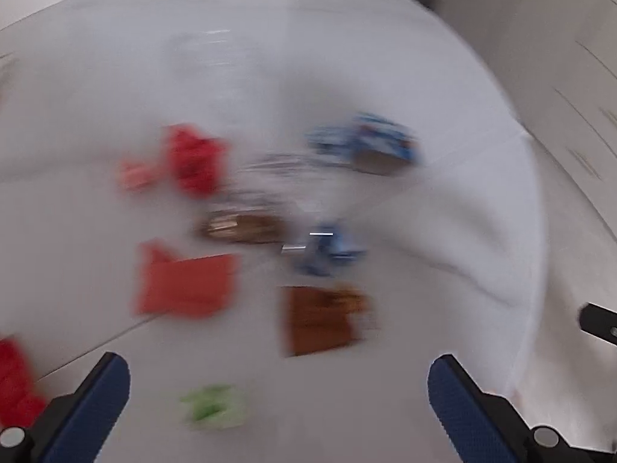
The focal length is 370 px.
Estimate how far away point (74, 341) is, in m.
0.26
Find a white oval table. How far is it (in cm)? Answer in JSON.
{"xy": [436, 139], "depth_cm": 38.4}
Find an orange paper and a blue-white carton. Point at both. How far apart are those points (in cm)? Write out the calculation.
Orange paper: at (186, 283), depth ≈ 26.0 cm
Blue-white carton: at (366, 147), depth ≈ 31.9 cm
Offset across the image ≈ 18.9 cm
Depth offset = 31.9 - 26.0 = 5.9 cm
Total distance = sqrt(offset across the image^2 + depth offset^2) = sqrt(18.9^2 + 5.9^2) = 19.8 cm
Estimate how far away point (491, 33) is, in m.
1.40
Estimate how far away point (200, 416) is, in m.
0.22
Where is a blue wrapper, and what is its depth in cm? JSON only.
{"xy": [327, 247], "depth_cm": 27.5}
